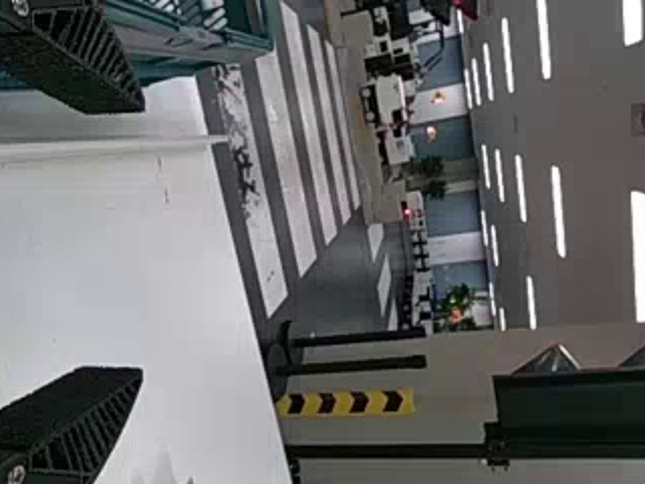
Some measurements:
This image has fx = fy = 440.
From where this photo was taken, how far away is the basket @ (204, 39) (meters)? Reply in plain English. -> From where the picture was taken, the basket @ (204, 39) is about 0.305 meters away.
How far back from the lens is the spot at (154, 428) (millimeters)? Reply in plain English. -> The range from the camera to the spot at (154, 428) is 428 millimeters.
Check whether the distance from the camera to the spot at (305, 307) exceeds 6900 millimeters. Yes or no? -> No
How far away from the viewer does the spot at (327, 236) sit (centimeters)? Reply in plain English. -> Seen from the camera, the spot at (327, 236) lies at a depth of 432.5 centimeters.
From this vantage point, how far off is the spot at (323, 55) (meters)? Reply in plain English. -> The camera sees the spot at (323, 55) at a depth of 5.253 meters.
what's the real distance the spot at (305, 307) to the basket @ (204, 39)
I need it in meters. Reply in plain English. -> Taking depth into account, the spot at (305, 307) and the basket @ (204, 39) are 3.119 meters apart.
